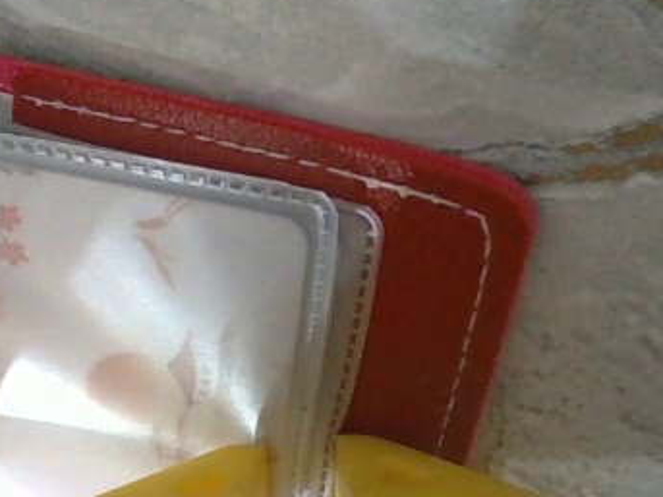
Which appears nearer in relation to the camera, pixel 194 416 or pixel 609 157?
pixel 609 157

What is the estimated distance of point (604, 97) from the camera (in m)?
0.066

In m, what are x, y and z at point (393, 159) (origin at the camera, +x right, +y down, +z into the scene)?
(0.006, -0.009, 0.074)

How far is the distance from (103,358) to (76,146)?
1.03 inches

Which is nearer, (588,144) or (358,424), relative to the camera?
(588,144)

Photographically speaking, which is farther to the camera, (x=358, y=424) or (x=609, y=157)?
(x=358, y=424)

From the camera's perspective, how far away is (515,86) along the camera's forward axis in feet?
0.224

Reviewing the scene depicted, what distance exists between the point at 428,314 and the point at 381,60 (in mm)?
27

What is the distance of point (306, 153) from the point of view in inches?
2.99

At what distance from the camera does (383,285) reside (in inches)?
3.15

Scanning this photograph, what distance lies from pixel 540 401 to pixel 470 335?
12 mm

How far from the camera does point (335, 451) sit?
0.091 m

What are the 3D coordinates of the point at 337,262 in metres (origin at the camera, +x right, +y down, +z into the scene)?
(0.001, 0.001, 0.079)

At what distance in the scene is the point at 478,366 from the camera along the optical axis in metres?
0.082

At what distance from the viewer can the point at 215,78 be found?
0.258 ft

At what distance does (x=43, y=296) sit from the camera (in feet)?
0.287

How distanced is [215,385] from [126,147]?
29 mm

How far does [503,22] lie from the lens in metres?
0.066

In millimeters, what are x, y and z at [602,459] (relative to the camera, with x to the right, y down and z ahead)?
(29, 23, 86)

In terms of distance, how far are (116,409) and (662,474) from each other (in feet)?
0.204

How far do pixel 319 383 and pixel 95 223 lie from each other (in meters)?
0.031
